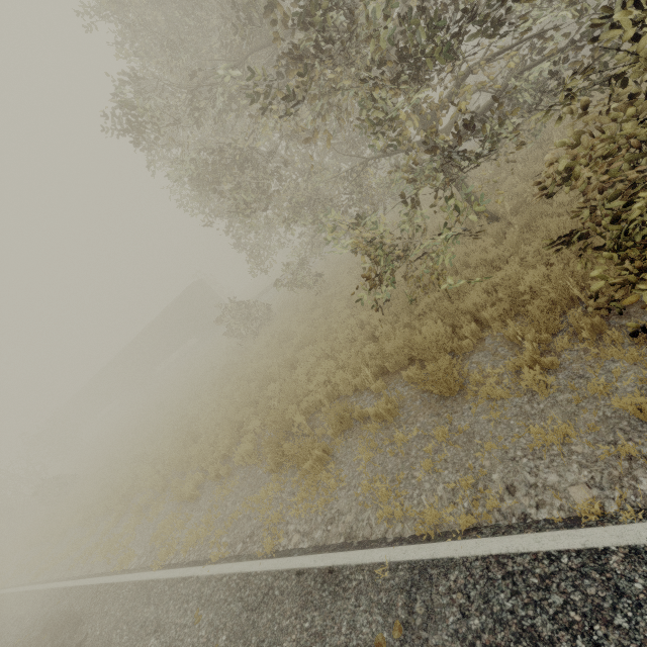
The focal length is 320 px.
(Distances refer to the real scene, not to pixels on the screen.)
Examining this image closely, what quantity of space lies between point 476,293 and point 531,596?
5.14 metres

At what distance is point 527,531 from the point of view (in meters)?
3.18

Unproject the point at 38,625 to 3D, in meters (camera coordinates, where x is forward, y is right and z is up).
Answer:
(8.93, -7.86, -8.33)

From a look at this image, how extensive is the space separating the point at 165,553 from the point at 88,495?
1388 centimetres

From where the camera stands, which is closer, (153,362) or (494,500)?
(494,500)

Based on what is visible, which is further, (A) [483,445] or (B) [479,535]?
(A) [483,445]

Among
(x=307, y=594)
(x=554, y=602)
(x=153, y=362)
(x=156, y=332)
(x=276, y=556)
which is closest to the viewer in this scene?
(x=554, y=602)

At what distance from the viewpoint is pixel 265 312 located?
18.8 meters

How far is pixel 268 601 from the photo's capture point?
4523 millimetres

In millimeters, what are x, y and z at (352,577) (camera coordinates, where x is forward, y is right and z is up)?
(3979, 354, -3127)

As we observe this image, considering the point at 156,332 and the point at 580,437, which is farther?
the point at 156,332

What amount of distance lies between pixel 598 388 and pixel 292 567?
15.4 feet

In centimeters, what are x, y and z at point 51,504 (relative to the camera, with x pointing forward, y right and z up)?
(2184, -1840, -1225)

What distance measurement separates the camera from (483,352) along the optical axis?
568 centimetres

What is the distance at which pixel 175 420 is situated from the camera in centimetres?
1639

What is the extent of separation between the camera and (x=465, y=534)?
356 cm

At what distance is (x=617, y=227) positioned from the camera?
3188mm

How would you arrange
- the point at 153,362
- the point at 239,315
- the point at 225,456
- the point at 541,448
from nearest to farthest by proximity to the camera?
the point at 541,448 < the point at 225,456 < the point at 239,315 < the point at 153,362

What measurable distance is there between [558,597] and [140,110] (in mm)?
9570

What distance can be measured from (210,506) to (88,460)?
23.8 m

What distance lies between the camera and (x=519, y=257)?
7145mm

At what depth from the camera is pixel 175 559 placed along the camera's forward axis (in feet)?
23.6
